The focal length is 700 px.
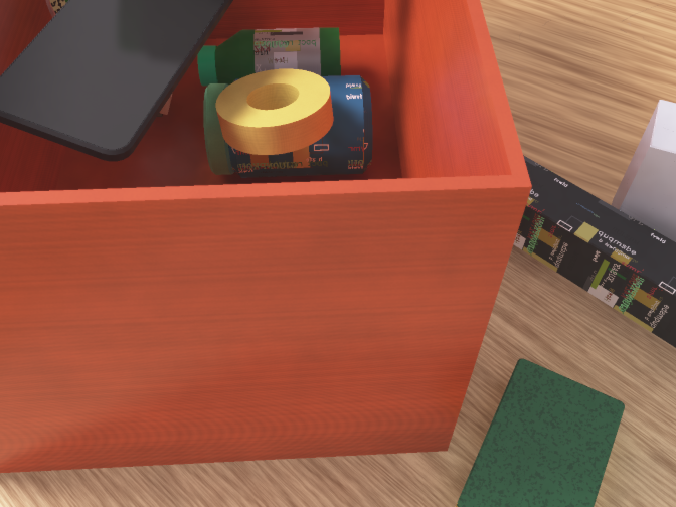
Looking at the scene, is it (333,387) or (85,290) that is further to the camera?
(333,387)

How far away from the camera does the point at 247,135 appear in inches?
16.03

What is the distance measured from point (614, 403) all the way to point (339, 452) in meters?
0.153

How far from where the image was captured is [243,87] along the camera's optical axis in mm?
439

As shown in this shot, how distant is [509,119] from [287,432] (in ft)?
0.669

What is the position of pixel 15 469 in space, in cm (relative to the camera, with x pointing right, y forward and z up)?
(-17.5, 38.5, -11.7)

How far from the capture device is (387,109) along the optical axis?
0.557m

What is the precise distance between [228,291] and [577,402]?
22.4 cm

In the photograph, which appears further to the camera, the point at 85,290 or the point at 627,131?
the point at 627,131

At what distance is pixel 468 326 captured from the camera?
0.931 feet

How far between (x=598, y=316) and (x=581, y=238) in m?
0.054

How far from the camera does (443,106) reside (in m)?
0.336

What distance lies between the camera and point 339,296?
26.2cm

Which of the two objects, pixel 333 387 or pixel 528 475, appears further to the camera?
pixel 528 475

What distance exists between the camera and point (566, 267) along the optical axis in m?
0.455

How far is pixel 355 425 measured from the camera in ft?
1.175

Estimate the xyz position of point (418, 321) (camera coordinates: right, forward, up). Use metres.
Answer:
(0.032, 0.279, -0.027)
